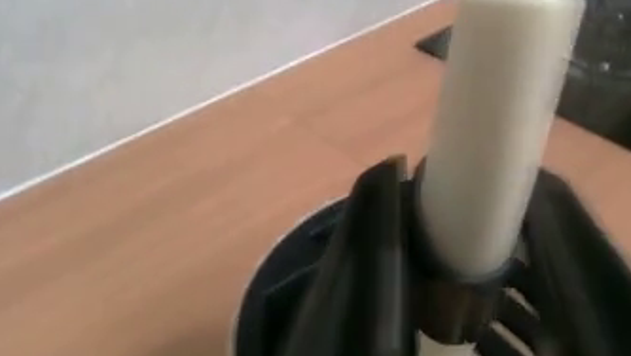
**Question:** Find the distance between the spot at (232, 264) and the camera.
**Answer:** 51.1 centimeters

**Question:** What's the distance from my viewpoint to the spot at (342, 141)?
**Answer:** 63.5 centimeters

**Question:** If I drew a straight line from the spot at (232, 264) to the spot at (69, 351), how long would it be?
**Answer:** 13.0 centimeters

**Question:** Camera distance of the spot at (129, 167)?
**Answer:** 63.5 centimeters

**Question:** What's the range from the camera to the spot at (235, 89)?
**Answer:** 73.7 centimeters

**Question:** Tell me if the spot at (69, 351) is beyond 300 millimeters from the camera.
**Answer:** yep

